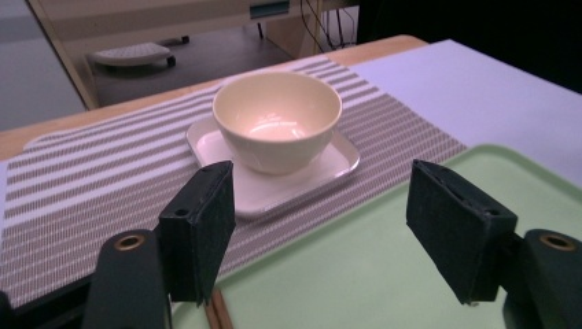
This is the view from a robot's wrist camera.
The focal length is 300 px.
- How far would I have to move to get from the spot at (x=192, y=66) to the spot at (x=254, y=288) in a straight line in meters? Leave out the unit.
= 1.758
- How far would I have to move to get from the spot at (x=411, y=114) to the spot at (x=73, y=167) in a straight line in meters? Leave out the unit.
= 0.398
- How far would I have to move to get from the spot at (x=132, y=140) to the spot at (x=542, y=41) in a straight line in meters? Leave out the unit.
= 1.216
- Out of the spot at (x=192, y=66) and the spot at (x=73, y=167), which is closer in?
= spot at (x=73, y=167)
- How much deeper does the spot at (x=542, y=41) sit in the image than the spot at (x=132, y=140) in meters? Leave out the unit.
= 0.609
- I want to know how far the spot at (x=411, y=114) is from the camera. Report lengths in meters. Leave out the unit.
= 0.391
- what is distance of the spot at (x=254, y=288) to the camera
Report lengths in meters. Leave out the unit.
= 0.217
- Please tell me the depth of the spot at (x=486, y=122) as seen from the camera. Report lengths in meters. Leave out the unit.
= 0.383
